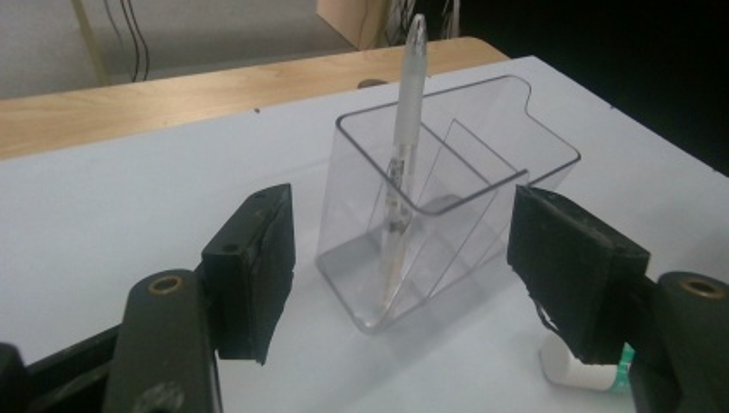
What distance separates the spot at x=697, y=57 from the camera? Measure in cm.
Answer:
Roughly 75.5 cm.
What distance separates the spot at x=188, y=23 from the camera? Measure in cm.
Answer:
Roughly 180.7 cm.
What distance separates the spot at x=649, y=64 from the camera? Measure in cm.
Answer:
Roughly 82.9 cm.
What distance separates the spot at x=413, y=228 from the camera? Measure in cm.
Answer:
Roughly 13.3 cm.
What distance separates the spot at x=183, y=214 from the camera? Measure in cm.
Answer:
Roughly 23.1 cm.
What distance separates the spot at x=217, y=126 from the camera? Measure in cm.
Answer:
Roughly 29.2 cm.
